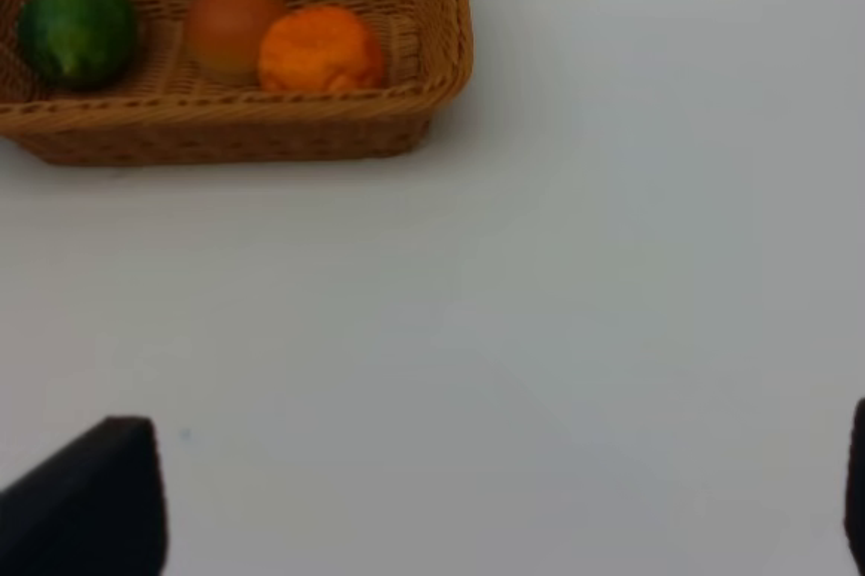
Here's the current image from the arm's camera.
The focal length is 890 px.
The tan basket at (225, 136) is on the left or the right of the end effector? Answer: Left.
How far is the tan basket at (225, 136) beyond where the jaws currently end, along the gripper axis? Answer: Around 0.39 m.
